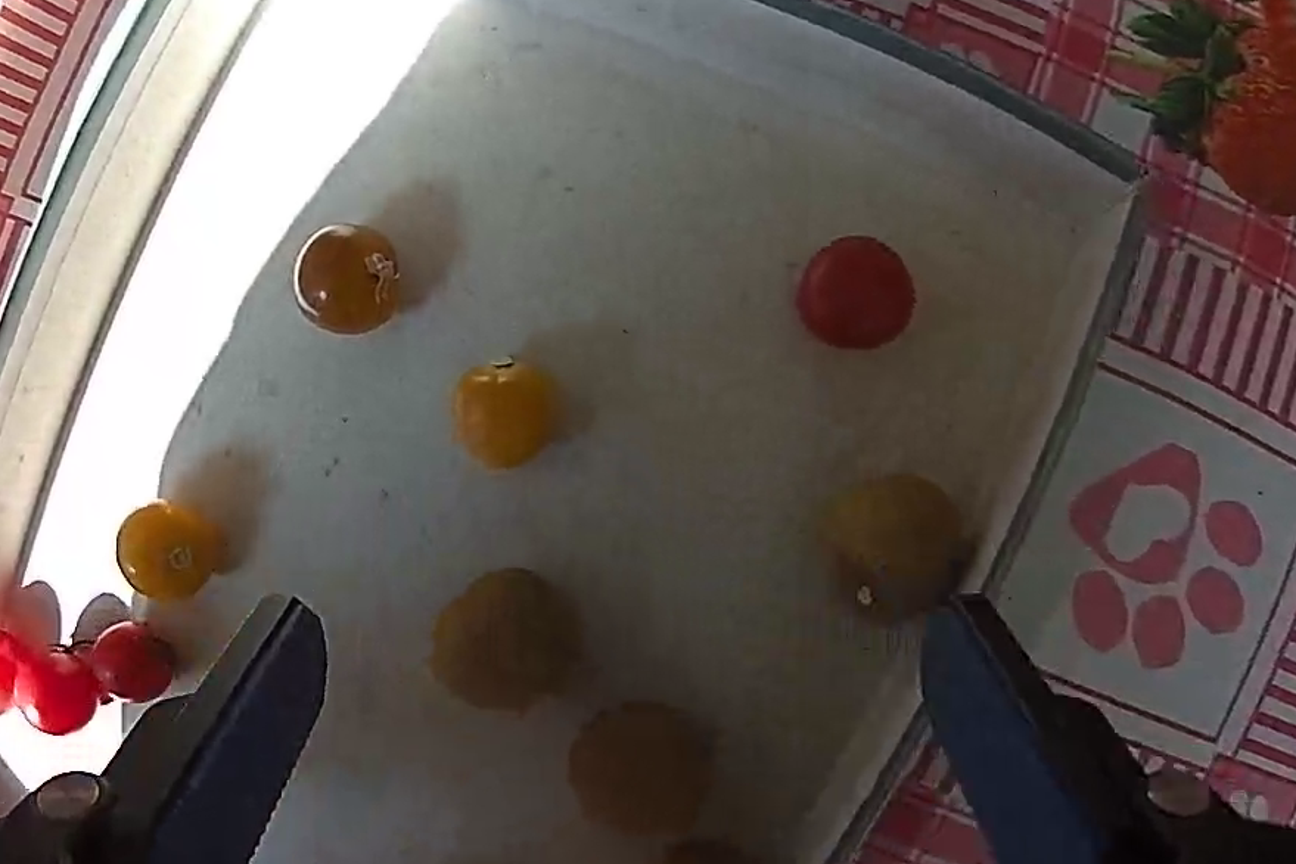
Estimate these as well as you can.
For someone standing behind the camera and facing the same way, is the yellow tomato at pixel [171, 546] to their left or right of the red tomato at pixel [860, 286]?
=> left
Would the left-right distance between the red tomato at pixel [860, 286] and the yellow tomato at pixel [171, 546] start shrinking if the red tomato at pixel [860, 286] rolled toward the right of the picture?
=> no
If the photo is revealed on screen with a downward wipe, which of the red tomato at pixel [860, 286] or the yellow tomato at pixel [171, 546] shows up first?
=> the red tomato
